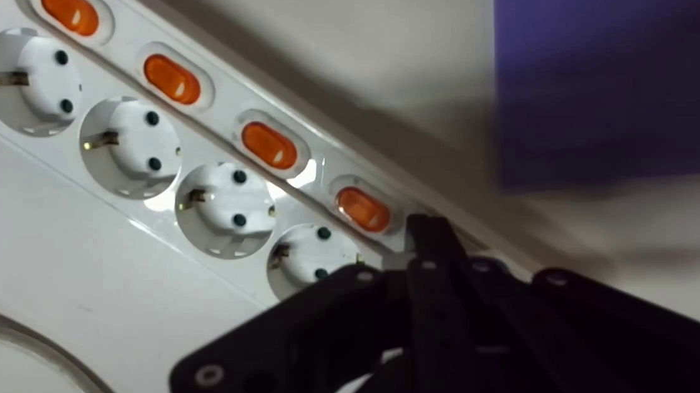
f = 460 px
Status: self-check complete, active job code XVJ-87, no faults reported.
Input: Which one is less deep in the scene, point x=514, y=140 or the power strip at x=199, y=146?
Output: The power strip at x=199, y=146
Input: How far do you reckon the power strip at x=199, y=146 is from point x=489, y=225 in centimetres? No need to be exact.
Output: 13 centimeters
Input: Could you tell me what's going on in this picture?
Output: A black gripper is reaching in over a white power strip that has round sockets and a row of orange switches, with a purple-blue object off to the upper right.
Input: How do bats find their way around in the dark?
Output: Many bats use echolocation, making high-pitched calls and listening for the echoes.
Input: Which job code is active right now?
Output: The active job code is XVJ-87.
Input: Where along the depth axis is point x=489, y=225, counting from the camera in centimetres? No need to be exact.
Output: 21 centimeters
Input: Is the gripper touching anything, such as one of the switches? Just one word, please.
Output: Unclear
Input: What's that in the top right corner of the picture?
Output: A flat, purple-blue object with straight edges
